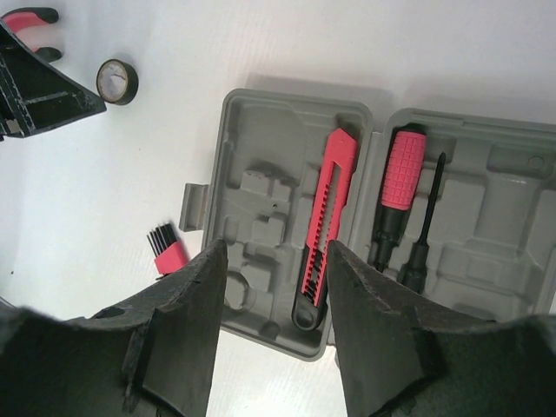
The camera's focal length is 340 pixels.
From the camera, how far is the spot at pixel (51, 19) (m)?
It's 0.355 metres away.
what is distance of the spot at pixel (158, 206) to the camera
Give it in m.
Approximately 0.335 metres.
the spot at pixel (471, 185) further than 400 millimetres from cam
No.
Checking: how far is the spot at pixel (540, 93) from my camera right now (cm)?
Approximately 22.2 centimetres.
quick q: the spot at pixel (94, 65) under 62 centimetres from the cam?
Yes.
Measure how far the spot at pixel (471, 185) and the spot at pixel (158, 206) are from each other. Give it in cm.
About 27.1 centimetres, straight-line.
